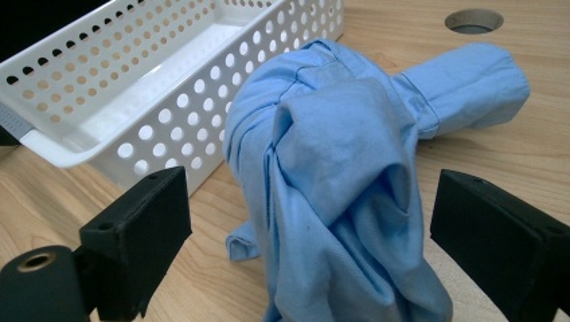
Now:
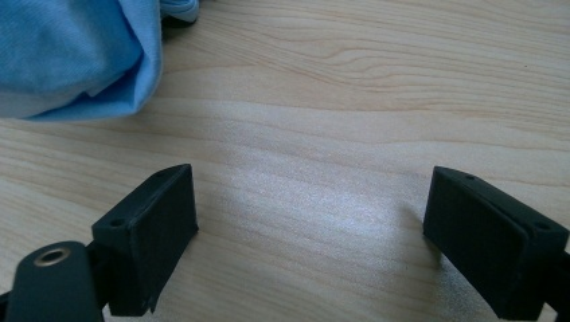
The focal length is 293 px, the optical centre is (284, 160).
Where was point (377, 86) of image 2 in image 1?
out of view
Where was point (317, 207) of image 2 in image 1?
out of view
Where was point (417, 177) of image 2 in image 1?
out of view
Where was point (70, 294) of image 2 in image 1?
on the gripper
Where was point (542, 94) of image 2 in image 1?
out of view
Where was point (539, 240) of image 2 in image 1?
on the gripper
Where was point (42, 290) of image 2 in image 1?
on the gripper
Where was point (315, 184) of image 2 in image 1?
out of view
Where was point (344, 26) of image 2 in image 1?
hidden
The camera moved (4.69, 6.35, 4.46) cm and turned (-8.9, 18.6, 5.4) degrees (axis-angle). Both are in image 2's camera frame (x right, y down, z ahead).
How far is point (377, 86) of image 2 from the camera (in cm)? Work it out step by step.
Match in image 1: out of view, so can't triangulate
Estimated depth ≈ 13.4 cm
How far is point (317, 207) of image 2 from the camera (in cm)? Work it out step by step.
Match in image 1: out of view, so can't triangulate
Estimated depth ≈ 10.6 cm
